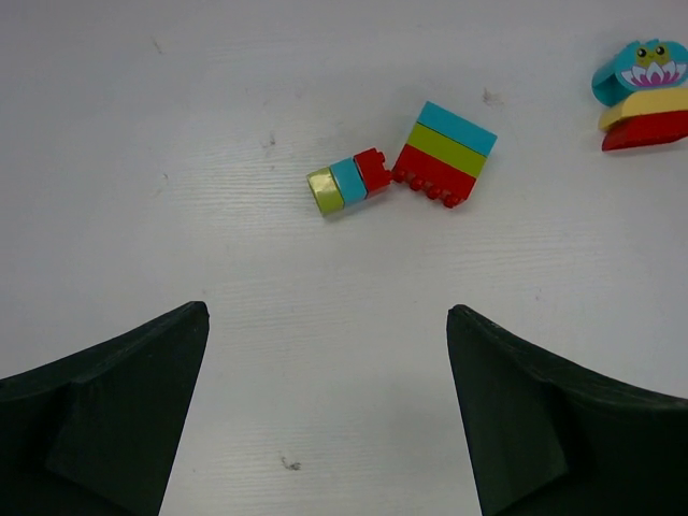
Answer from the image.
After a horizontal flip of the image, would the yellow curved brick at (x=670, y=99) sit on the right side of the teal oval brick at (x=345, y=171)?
no
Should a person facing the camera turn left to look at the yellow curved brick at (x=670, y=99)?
yes
